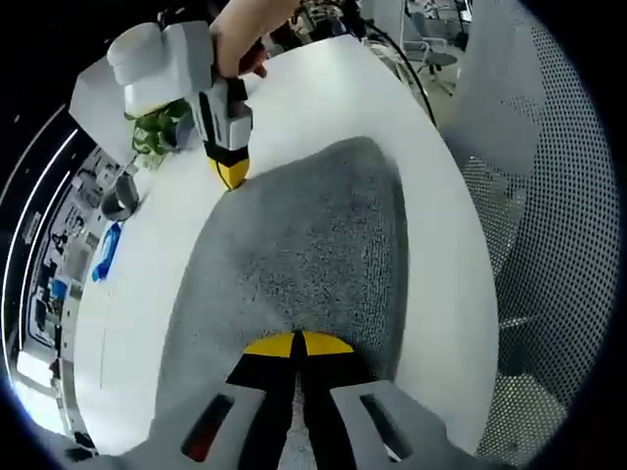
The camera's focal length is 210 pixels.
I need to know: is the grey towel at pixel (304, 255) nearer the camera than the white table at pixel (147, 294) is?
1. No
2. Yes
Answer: 2
